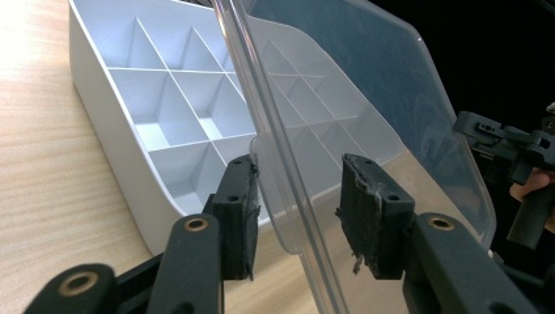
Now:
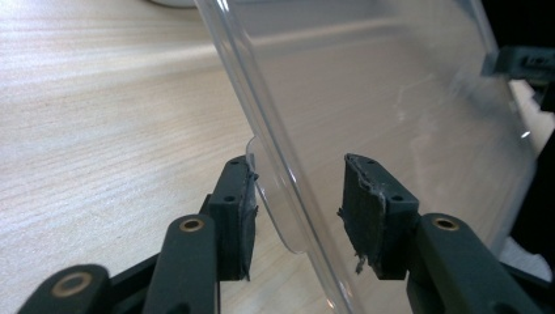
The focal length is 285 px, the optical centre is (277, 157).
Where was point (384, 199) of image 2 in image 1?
on the gripper
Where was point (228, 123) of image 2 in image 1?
out of view
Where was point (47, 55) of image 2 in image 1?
out of view
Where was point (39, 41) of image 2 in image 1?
out of view
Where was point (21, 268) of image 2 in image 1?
out of view
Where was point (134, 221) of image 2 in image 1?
out of view
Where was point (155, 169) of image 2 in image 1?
out of view
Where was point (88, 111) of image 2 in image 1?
out of view
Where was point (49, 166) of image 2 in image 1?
out of view
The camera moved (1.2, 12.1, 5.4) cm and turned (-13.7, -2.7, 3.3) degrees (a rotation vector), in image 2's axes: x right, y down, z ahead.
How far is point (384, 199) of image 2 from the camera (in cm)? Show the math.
Match in image 1: it moves with the camera, so can't triangulate
Depth by eye ≈ 7.3 cm
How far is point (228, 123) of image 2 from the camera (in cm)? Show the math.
Match in image 1: out of view, so can't triangulate
Depth by eye ≈ 15.2 cm
